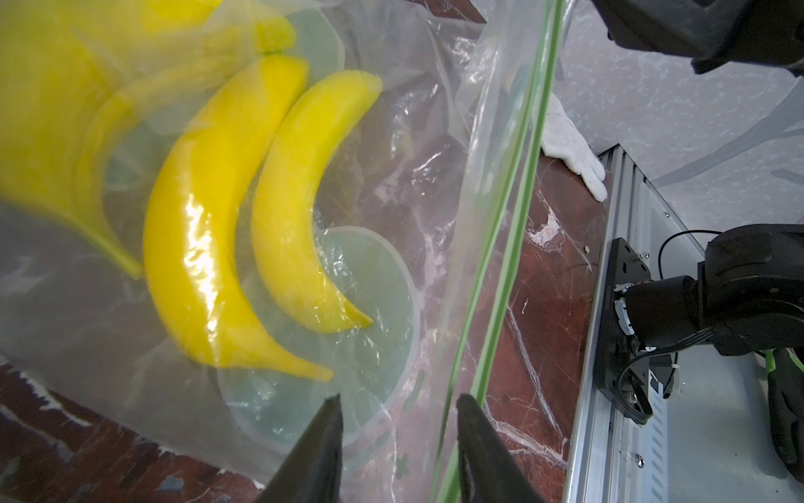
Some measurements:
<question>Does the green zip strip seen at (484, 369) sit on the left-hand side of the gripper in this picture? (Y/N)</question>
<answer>N</answer>
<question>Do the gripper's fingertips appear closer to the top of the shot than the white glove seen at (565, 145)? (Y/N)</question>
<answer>N.</answer>
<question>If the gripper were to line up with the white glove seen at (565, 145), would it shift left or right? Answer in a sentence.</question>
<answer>To reach the white glove seen at (565, 145), the hand has to go right.</answer>
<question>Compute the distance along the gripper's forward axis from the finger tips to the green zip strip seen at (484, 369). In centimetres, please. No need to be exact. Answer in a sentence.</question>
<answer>Depth-wise, along the approach, the green zip strip seen at (484, 369) lies in front of the fingers by 9 cm.</answer>
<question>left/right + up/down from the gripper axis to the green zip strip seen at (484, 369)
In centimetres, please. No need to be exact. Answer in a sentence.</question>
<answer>The sideways and vertical offset from the gripper's axis to the green zip strip seen at (484, 369) is 6 cm to the right and 9 cm down.</answer>
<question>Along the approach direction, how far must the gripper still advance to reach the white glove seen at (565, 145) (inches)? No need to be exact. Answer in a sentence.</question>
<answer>Along where the gripper points, the separation between its tips and the white glove seen at (565, 145) is 13 in.</answer>
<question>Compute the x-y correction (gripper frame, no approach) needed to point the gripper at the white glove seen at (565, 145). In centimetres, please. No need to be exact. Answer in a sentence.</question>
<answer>Aligning the claw with the white glove seen at (565, 145) in the gripper frame takes 22 cm to the right and 4 cm up.</answer>
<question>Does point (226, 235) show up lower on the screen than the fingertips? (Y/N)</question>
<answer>N.</answer>
